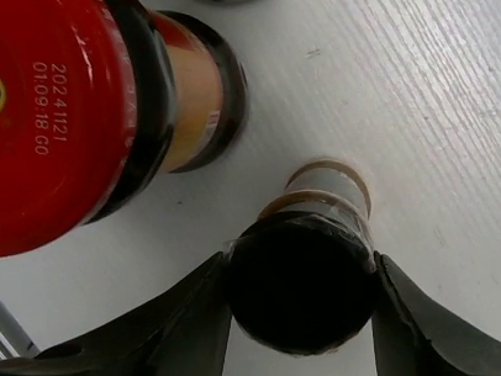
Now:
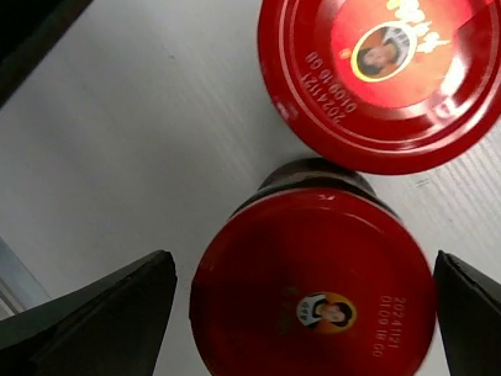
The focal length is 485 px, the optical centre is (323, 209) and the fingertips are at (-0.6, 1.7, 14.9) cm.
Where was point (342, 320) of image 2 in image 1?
out of view
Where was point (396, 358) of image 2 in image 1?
[71, 157]
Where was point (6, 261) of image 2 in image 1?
out of view
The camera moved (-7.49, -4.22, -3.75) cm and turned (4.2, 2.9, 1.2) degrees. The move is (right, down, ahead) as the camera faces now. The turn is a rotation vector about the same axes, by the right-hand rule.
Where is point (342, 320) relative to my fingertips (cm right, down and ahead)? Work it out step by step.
Same point in image 1: out of view, so can't triangulate
Depth: about 12.8 cm
Right of the camera = (x - centre x) * depth / focal length = (342 - 323) * 12.8 / 485 = 0.5 cm
Down from the camera = (y - centre y) * depth / focal length = (320 - 209) * 12.8 / 485 = 2.9 cm
From the fingertips = (right, down, depth) - fingertips = (0.5, 2.9, 12.8) - (-0.6, 1.7, 14.9) = (1.1, 1.2, -2.1) cm
Is that point where the fingertips would close? yes
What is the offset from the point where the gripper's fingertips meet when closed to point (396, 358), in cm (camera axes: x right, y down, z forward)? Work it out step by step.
Same point in image 1: (71, 157)
Lens distortion: small
Without the rotation = (71, 157) rotated by (-4.2, -2.9, -1.2) degrees = (40, 197)
Disparity in x = 40 - 396 = -356 px
Pixels from centre = 40 - 323 = -283 px
Depth = (focal length * move right - pixels from centre * move ahead) / disparity = (485 * (-7.49) - (-283) * (-3.75)) / (-356) = (-3632.65 - 1061.25) / (-356) = -4693.9 / (-356) = 13.2 cm
Right of the camera = (x - centre x) * depth / focal length = (396 - 323) * 13.2 / 485 = 2.0 cm
Down from the camera = (y - centre y) * depth / focal length = (358 - 209) * 13.2 / 485 = 4.1 cm
From the fingertips = (right, down, depth) - fingertips = (2.0, 4.1, 13.2) - (-0.6, 1.7, 14.9) = (2.6, 2.4, -1.7) cm
Is that point where the fingertips would close? maybe
